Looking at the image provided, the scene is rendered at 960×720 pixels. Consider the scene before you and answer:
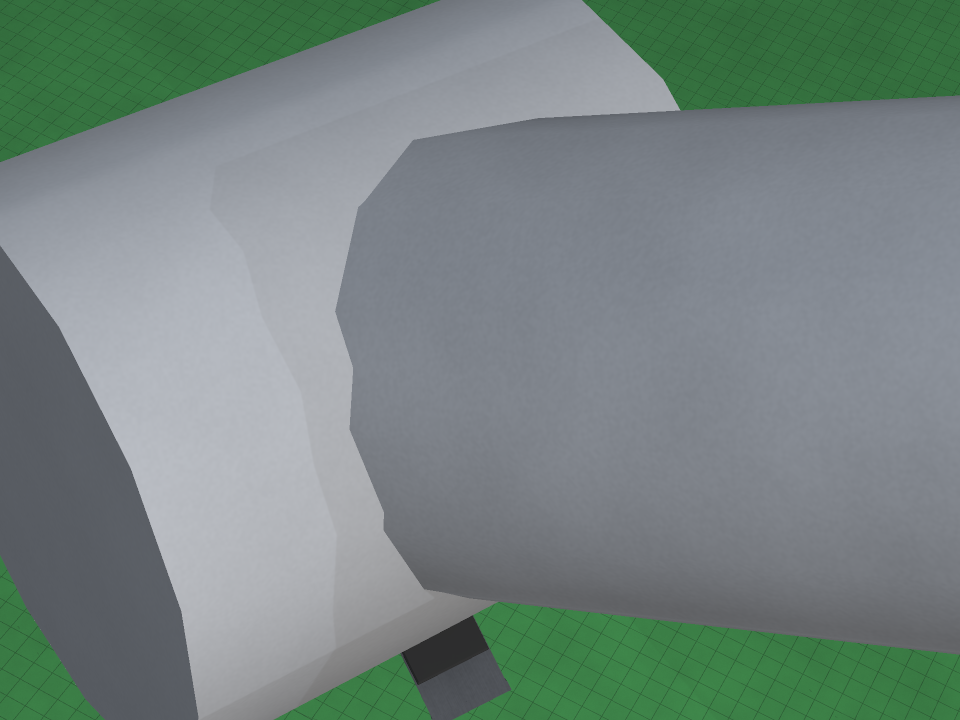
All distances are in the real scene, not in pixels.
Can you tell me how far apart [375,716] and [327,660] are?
119.4 centimetres

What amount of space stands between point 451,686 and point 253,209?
23.2 centimetres

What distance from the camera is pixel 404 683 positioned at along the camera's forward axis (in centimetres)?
149.9

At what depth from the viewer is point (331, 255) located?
291 millimetres

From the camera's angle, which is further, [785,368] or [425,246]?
[425,246]

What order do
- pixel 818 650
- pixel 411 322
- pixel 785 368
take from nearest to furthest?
pixel 785 368 < pixel 411 322 < pixel 818 650

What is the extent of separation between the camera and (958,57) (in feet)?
6.613

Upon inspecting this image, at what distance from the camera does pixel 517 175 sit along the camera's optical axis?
0.932 ft

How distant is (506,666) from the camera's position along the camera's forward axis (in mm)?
1517

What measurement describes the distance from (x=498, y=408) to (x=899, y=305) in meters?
0.057

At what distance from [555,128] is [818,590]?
0.077 metres

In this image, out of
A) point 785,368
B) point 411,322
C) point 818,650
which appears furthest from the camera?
point 818,650

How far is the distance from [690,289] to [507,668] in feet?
4.197

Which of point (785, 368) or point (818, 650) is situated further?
point (818, 650)

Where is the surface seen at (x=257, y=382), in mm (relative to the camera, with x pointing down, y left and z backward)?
(3, 29, -282)

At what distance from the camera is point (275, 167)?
0.298 metres

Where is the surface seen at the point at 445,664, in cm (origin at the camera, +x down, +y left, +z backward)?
(7.1, 0.8, -49.6)

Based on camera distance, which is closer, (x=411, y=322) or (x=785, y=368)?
(x=785, y=368)

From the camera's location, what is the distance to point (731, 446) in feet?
0.827

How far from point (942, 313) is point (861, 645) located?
1.359 metres

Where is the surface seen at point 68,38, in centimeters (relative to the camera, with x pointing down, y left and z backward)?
(-28.9, 36.9, -191.2)

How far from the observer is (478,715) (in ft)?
4.881

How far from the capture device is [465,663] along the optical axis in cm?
50.2
